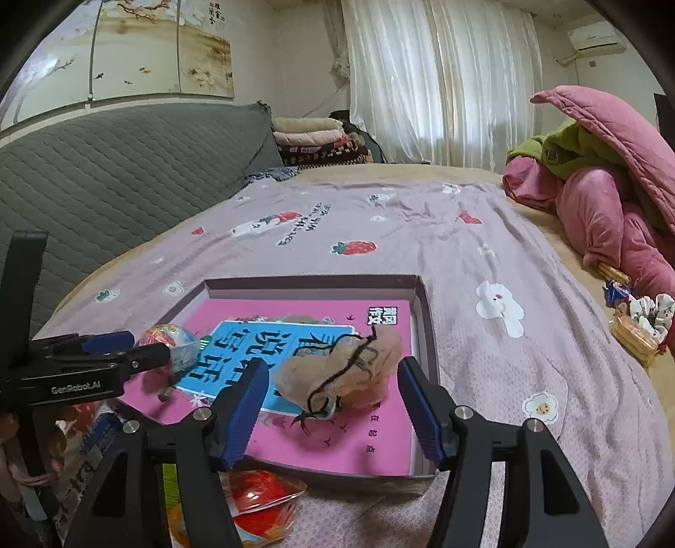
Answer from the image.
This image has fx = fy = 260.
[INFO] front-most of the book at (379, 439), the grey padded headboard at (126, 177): the book
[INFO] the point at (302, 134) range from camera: 161 centimetres
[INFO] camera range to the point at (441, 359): 22 centimetres
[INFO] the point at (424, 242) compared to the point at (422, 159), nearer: the point at (424, 242)
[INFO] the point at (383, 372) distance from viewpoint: 13 centimetres
